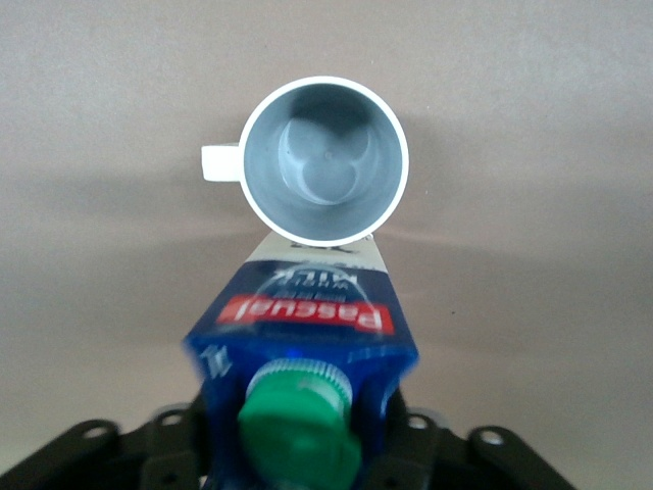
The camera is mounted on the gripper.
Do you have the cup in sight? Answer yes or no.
Yes.
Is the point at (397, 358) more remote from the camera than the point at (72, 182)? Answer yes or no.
No.
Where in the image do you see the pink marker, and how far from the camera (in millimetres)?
I don't see a pink marker.
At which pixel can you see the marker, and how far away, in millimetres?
I don't see any marker in this image.
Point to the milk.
(303, 353)
